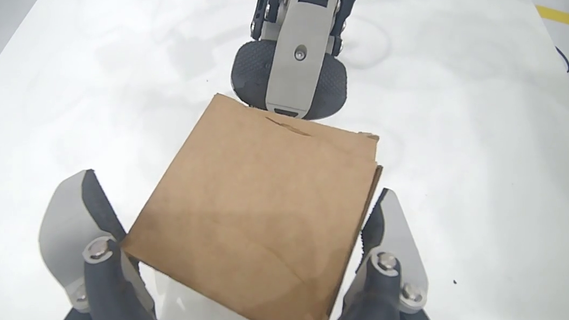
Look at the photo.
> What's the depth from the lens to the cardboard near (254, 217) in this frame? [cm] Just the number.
9.6
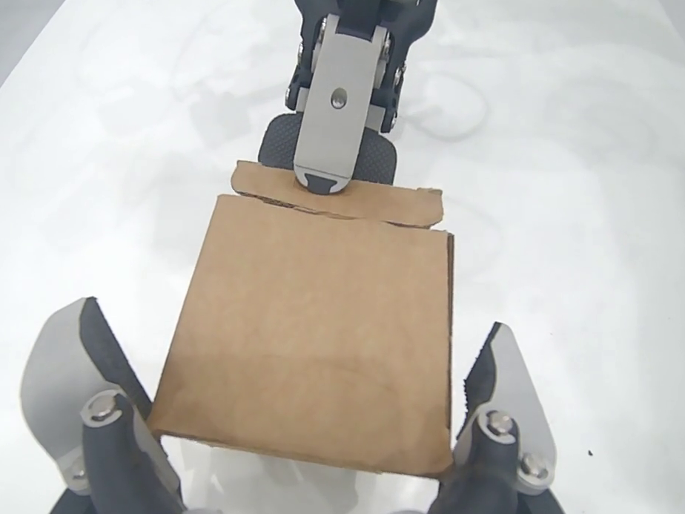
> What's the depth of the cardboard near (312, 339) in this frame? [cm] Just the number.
11.2
